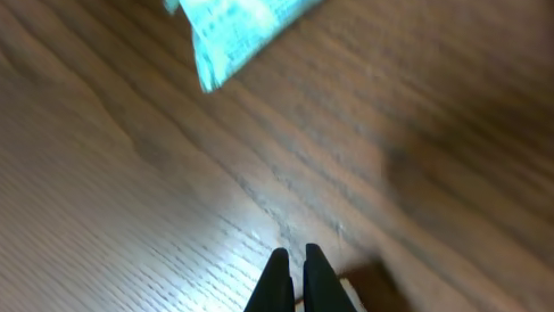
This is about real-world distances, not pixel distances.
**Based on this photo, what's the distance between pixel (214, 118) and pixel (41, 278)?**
126 mm

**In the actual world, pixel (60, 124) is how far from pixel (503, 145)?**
206 mm

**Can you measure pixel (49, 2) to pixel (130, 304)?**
159 mm

